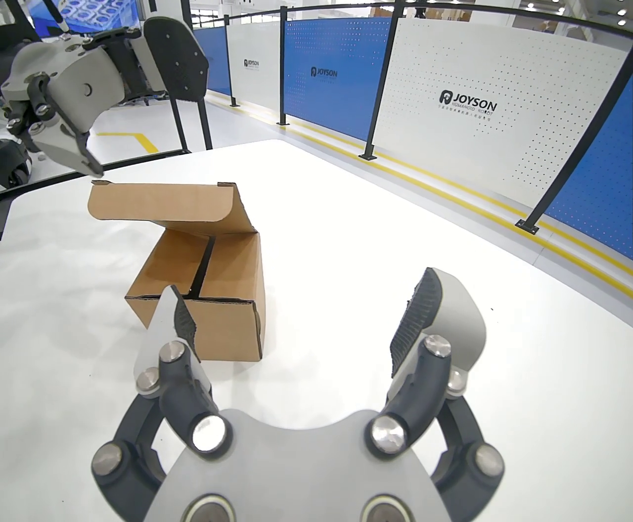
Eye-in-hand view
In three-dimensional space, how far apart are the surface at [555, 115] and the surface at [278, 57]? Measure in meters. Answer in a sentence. The direct distance between the surface at [555, 115] and the surface at [278, 57] works out to 2.702 meters.
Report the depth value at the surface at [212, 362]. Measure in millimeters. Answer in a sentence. The z-distance from the camera to the surface at [212, 362] is 207 millimeters.
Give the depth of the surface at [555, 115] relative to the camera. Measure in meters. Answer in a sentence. In this image, the depth of the surface at [555, 115] is roughly 1.231 meters.
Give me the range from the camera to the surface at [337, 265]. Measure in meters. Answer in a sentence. The camera is separated from the surface at [337, 265] by 0.299 meters.
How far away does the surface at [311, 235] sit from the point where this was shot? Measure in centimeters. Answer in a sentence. In this image, the depth of the surface at [311, 235] is roughly 34.5 centimeters.
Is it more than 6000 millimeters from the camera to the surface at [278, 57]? no
